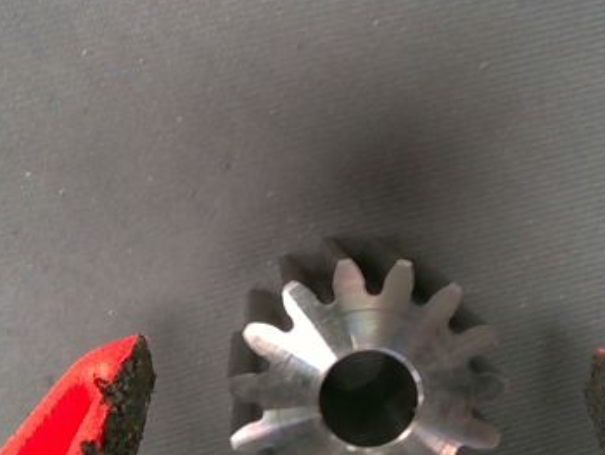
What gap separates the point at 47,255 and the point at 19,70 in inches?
1.27

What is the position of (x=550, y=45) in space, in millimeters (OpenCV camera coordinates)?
(45, -33, 120)

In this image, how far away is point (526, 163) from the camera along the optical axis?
0.400 feet

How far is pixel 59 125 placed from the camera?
116 millimetres

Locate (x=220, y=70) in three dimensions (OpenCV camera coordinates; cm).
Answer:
(-1.4, -2.7, 11.6)

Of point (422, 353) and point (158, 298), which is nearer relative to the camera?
point (422, 353)

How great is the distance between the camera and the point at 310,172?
0.392ft

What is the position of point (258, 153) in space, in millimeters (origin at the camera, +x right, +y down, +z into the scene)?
(-8, -13, 118)

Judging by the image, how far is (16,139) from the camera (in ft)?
0.378

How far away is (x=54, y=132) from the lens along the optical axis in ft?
0.379

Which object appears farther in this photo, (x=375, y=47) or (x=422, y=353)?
(x=375, y=47)

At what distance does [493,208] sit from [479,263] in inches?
0.41

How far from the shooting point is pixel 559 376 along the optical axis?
0.127 m

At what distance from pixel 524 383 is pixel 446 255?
0.029 metres

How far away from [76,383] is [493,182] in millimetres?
78

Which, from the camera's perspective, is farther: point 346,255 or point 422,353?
point 346,255

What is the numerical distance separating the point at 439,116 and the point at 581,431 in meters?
0.066

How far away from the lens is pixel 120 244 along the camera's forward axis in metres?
0.118

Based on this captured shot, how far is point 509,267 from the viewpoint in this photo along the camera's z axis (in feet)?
0.406

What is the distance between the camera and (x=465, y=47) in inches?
4.68

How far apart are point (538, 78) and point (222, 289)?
6.9 centimetres
